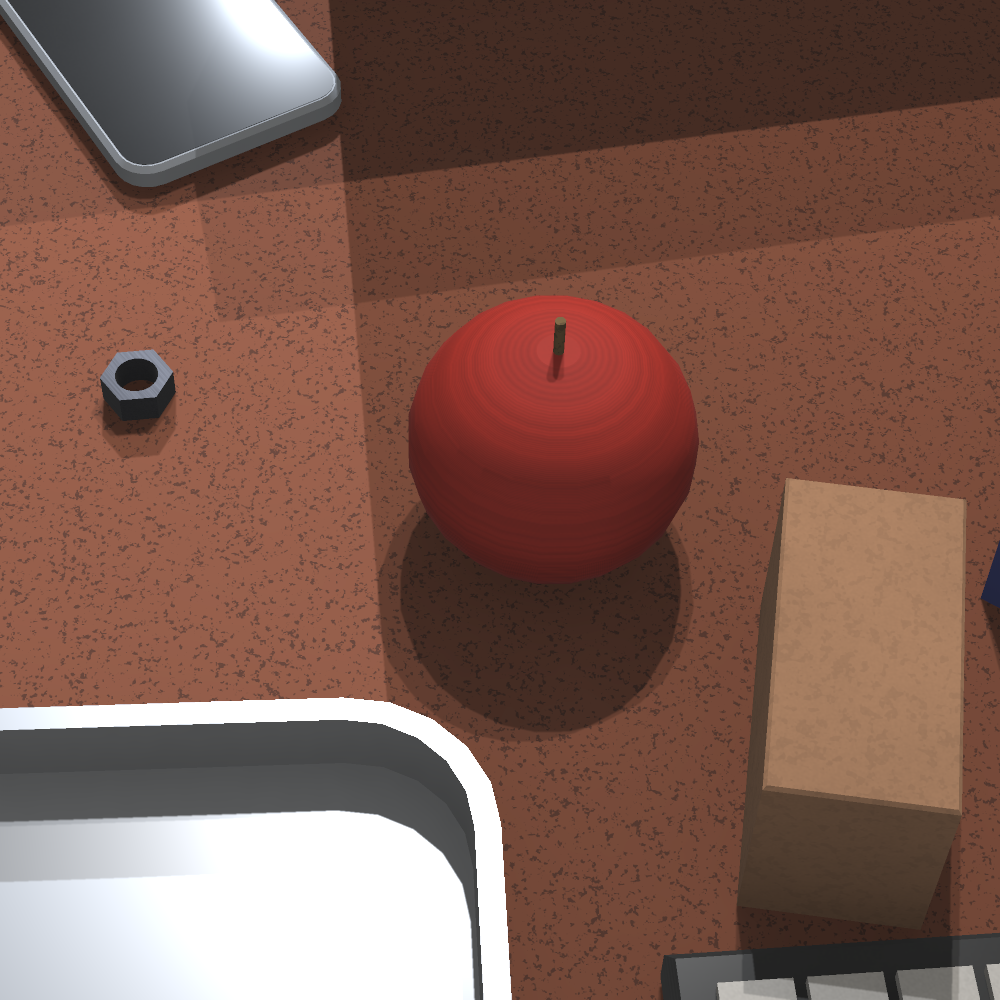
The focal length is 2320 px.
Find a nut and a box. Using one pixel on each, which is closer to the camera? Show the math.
Nut: pixel (135, 371), depth ~ 59.7 cm
Box: pixel (856, 706), depth ~ 48.4 cm
Comparison: 48.4 < 59.7
Closer to the camera: box
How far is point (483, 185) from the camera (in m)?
0.646
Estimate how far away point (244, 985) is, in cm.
49.4
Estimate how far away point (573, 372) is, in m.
0.522
